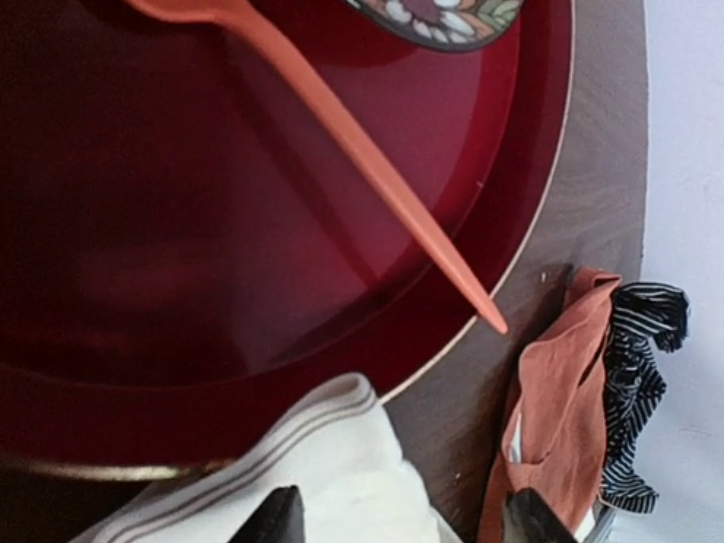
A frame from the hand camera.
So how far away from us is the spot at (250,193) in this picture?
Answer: 124 mm
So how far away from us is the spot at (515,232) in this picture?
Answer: 179 mm
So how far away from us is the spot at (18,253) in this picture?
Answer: 85 mm
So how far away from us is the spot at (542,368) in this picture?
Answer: 265 mm
